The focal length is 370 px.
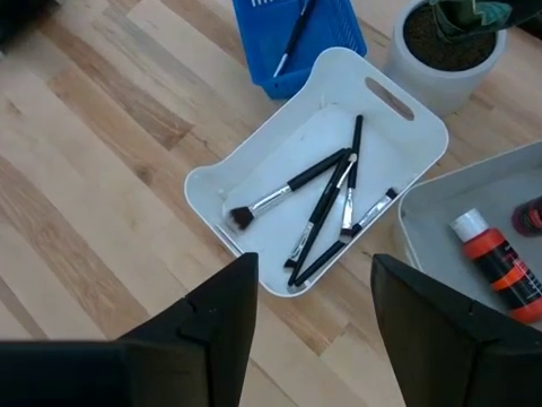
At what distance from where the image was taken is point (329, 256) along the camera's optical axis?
1.147ft

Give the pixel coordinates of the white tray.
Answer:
(216, 185)

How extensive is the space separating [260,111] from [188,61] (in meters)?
0.114

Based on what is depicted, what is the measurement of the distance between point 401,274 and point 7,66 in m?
0.570

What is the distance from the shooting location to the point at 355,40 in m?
0.357

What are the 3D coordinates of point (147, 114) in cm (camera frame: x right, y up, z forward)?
(-14.3, 10.3, 42.9)

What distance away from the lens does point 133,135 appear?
42.4 cm

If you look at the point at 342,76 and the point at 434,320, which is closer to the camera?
the point at 434,320

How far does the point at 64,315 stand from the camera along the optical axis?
38.0 centimetres

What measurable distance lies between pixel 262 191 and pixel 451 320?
12.57 inches

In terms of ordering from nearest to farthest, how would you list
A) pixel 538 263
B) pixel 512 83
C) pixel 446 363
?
pixel 446 363, pixel 538 263, pixel 512 83

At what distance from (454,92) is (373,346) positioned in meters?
0.245

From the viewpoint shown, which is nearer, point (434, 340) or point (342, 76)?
point (434, 340)

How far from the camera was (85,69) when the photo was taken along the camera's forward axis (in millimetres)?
458

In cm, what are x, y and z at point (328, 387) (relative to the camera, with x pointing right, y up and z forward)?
(5.2, -16.6, 32.8)

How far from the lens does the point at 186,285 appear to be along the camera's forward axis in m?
0.370

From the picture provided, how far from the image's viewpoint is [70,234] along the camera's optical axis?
15.84 inches

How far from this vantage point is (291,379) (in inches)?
13.15
